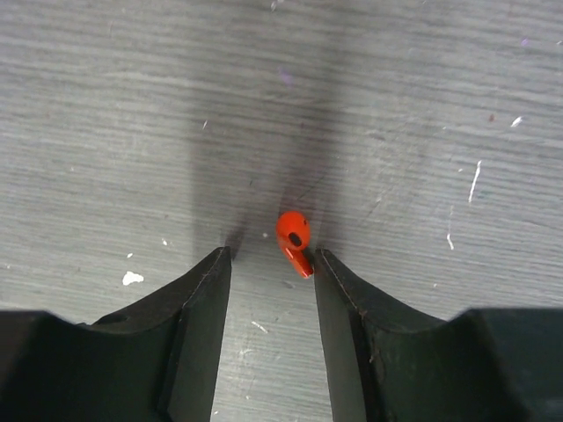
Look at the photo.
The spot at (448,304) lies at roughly 16 cm from the camera.
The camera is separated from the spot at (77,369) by 4 cm.
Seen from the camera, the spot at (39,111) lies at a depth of 13 cm.
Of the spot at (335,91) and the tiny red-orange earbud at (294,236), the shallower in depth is the spot at (335,91).
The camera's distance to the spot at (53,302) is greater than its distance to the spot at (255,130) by 4 cm.
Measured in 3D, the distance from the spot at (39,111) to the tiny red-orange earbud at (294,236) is 11 cm.
